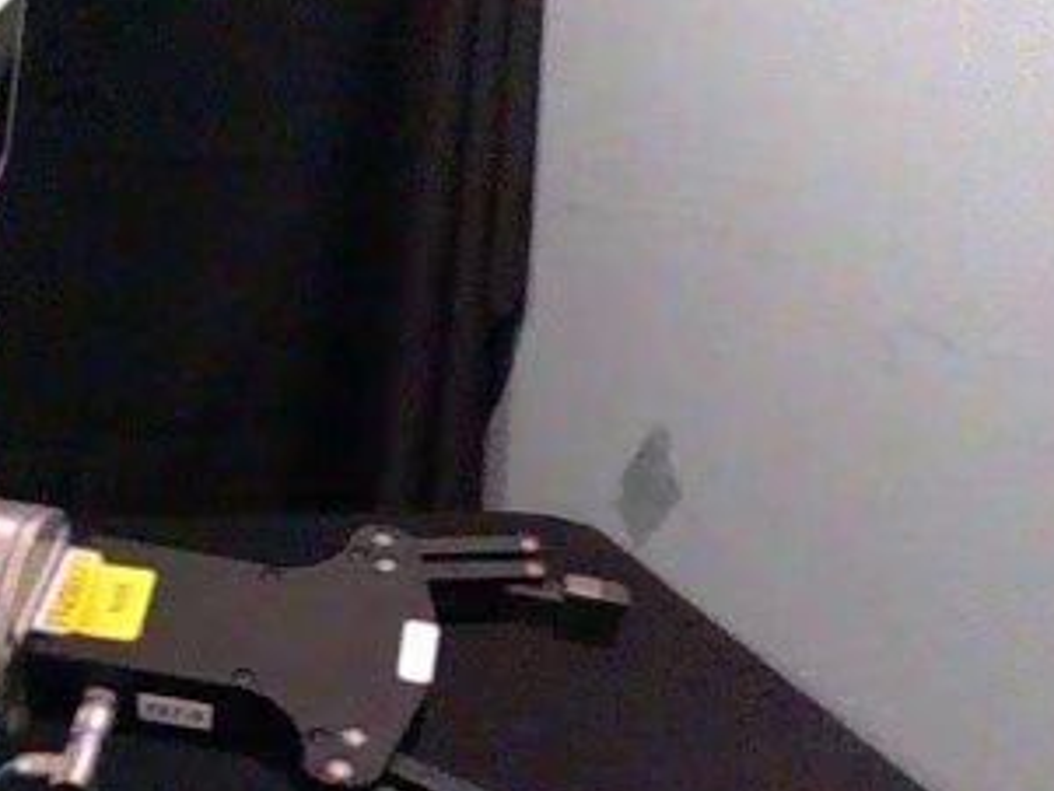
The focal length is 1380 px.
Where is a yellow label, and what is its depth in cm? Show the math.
Pixel: (103, 600)
Edge pixels: (54, 588), (145, 614)
Span in pixels = sqrt((145 - 54)^2 + (614 - 588)^2) = 95 px
Physical span ≈ 2.3 cm
Depth = focal length * physical span / span in pixels = 1380 * 2.3 / 95 = 33.4 cm
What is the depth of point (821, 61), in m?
0.644
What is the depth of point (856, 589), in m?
0.637
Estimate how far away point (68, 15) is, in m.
0.826
